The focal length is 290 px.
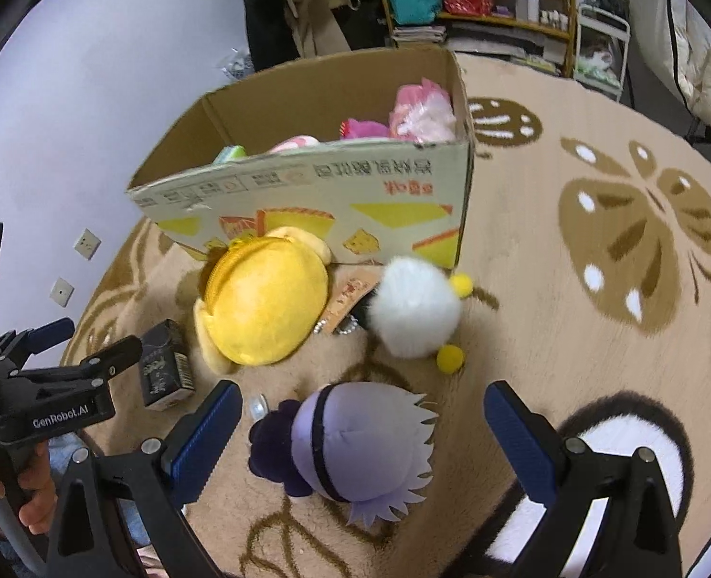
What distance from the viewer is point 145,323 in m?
0.240

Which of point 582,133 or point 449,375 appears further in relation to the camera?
point 582,133

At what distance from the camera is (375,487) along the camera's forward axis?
11.5 centimetres

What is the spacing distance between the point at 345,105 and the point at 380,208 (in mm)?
146

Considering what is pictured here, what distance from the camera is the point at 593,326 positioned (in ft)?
0.509

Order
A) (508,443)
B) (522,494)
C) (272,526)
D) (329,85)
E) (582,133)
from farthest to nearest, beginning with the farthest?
(582,133)
(329,85)
(272,526)
(522,494)
(508,443)

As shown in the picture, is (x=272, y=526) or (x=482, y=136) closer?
(x=272, y=526)

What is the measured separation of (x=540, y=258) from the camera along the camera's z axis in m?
0.187

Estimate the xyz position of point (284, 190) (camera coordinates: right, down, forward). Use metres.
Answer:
(-0.039, -0.054, 0.153)

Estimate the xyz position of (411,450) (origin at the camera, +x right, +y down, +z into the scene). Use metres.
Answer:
(0.027, 0.077, 0.124)

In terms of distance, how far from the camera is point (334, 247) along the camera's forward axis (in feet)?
0.667

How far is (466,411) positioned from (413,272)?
8.8 centimetres

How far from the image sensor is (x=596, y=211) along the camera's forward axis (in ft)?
0.627

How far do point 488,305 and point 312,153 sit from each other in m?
0.142

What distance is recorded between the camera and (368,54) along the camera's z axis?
183mm

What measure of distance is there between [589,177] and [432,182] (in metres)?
0.218

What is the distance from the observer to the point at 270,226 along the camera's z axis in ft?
0.620

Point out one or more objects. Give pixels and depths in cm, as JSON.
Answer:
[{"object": "rug", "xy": [579, 326], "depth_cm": 15.8}]
